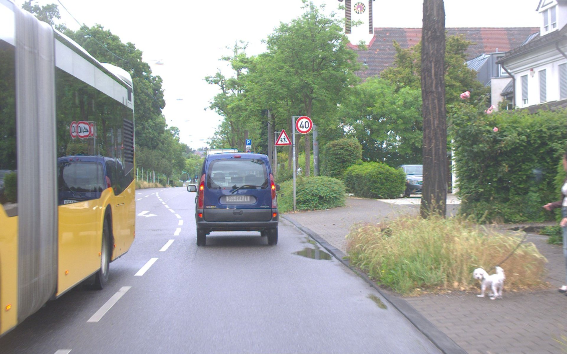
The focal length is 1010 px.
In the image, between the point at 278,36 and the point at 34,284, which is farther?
the point at 278,36

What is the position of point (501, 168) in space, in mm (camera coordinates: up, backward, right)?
(133, -24759, 5390)

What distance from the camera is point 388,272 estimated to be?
12716mm

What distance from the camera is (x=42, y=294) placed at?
8478mm

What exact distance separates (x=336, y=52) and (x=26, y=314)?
28.5 metres

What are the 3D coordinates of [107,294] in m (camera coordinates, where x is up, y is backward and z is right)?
(-1.47, -12.28, -2.11)

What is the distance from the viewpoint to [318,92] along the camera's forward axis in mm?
40618

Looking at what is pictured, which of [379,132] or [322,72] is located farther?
[379,132]

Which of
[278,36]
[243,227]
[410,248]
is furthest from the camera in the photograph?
[278,36]

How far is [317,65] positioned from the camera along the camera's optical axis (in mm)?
37692

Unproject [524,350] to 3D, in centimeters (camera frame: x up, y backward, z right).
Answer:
(-141, -809, 194)

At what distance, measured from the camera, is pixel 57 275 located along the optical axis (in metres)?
9.18

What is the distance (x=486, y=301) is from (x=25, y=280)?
17.0ft

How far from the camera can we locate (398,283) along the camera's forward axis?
39.1 ft

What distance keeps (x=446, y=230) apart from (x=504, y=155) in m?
13.1

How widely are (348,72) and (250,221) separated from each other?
18.2m

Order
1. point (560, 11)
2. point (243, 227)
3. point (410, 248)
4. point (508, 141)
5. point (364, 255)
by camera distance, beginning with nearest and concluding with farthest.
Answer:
point (410, 248)
point (364, 255)
point (243, 227)
point (508, 141)
point (560, 11)

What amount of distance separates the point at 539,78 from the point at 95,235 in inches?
1423

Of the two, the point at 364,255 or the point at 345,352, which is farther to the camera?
the point at 364,255

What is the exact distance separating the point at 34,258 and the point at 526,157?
728 inches

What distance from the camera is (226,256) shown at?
58.0 feet

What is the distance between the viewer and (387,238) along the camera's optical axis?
13546mm

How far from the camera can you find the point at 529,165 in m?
24.8
